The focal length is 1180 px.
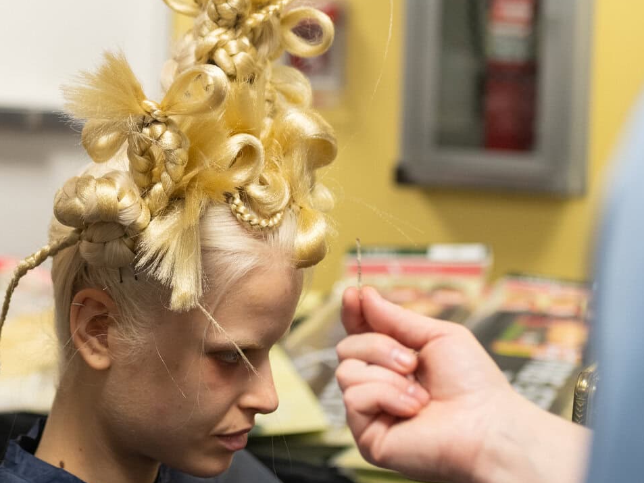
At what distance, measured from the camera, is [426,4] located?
3.47 metres

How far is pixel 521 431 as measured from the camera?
2.99ft

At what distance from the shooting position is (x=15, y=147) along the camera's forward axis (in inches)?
156

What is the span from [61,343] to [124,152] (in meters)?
0.26

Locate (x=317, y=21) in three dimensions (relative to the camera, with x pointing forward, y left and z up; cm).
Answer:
(141, 0, 26)

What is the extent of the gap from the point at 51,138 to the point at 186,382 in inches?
106

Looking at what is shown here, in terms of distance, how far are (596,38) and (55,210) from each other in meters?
2.44

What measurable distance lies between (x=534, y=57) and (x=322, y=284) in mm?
910

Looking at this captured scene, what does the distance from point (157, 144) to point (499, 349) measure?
44.1 inches

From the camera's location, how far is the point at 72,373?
1.46m

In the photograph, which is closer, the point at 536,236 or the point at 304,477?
the point at 304,477

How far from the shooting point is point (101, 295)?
1.39 m

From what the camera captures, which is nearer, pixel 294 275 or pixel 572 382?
pixel 294 275

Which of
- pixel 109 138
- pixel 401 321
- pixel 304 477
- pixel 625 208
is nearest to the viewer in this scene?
pixel 625 208

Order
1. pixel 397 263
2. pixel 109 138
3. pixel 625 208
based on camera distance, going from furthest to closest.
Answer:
1. pixel 397 263
2. pixel 109 138
3. pixel 625 208

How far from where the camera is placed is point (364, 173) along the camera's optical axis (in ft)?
12.0

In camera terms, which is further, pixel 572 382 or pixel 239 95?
pixel 572 382

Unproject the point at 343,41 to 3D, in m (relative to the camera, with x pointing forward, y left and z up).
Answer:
(3.60, -0.07, 0.61)

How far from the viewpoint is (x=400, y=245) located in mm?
3800

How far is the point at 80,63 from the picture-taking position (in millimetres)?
3924

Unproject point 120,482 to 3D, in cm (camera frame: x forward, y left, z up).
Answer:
(145, 25, -29)

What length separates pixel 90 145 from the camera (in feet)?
4.26

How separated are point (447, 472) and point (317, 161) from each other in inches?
24.2
